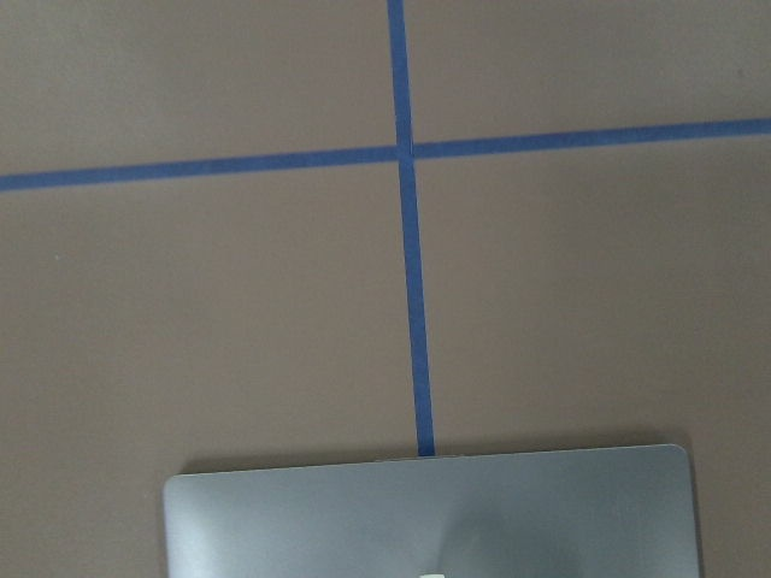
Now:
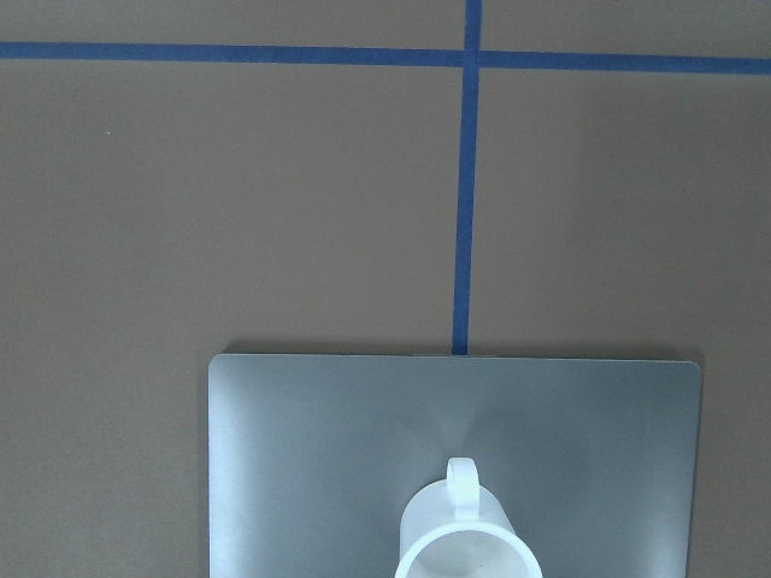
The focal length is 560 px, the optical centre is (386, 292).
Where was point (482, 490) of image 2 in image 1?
out of view
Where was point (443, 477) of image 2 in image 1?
out of view
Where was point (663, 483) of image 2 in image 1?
out of view
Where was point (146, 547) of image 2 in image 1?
out of view
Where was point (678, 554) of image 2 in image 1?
out of view
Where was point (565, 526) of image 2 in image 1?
out of view
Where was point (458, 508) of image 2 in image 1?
out of view
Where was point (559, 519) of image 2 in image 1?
out of view
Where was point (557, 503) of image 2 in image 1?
out of view
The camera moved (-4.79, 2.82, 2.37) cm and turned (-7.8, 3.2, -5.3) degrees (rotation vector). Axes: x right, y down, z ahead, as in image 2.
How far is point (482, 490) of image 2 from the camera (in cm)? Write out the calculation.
In image 1: out of view, so can't triangulate
Depth by eye ≈ 34.0 cm
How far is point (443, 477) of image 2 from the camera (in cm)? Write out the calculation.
In image 1: out of view, so can't triangulate
Depth by eye ≈ 34.9 cm
